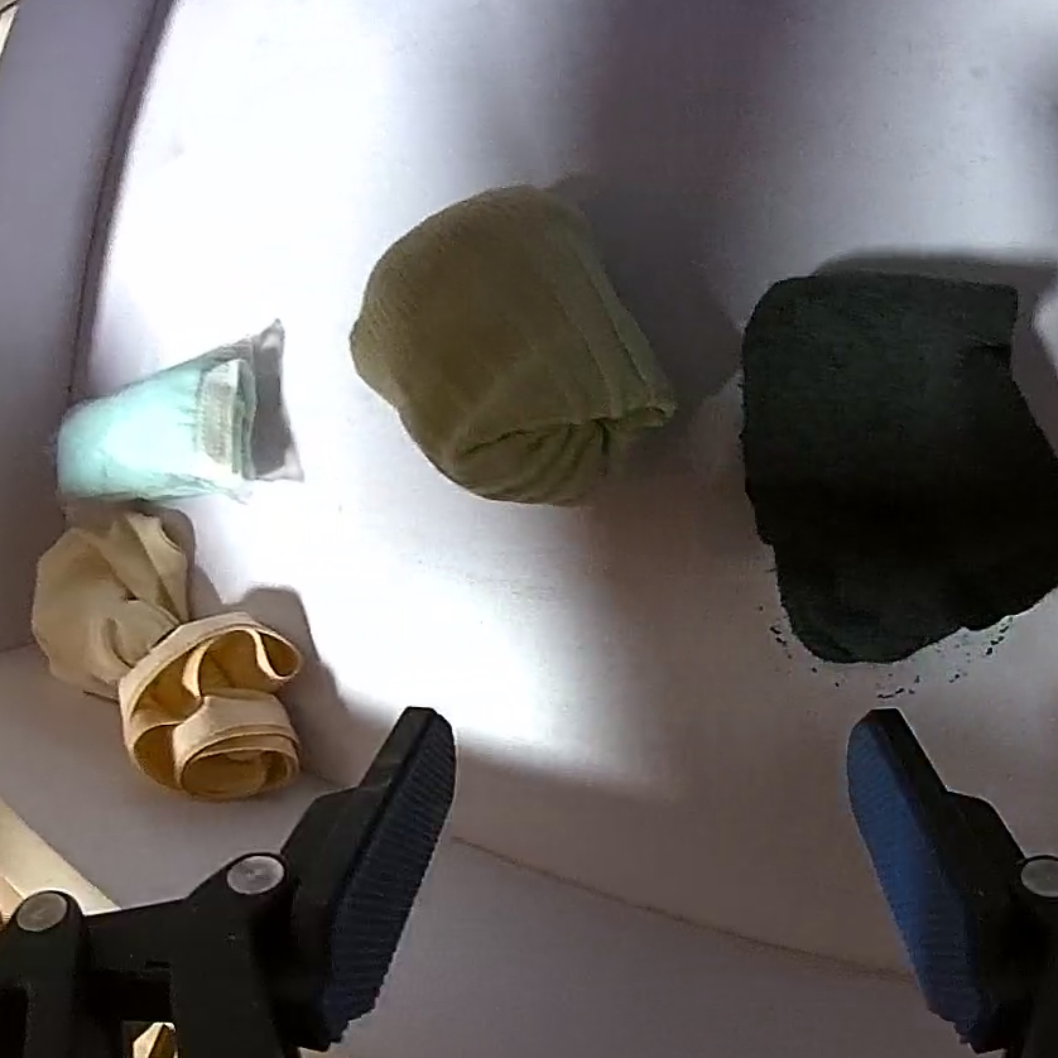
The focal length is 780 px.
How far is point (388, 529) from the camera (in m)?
0.214
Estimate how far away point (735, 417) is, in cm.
18.1
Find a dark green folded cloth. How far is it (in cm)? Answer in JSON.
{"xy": [895, 453], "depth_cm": 14.3}
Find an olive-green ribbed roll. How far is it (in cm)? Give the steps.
Pixel: (504, 365)
Edges: (409, 434), (607, 275)
Size in the image = sqrt((607 - 409)^2 + (434 - 275)^2) = 254 px
Physical size: about 5.3 cm
Depth = focal length * physical size / size in the image = 780 * 5.3 / 254 = 16.3 cm
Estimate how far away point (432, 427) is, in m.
0.155
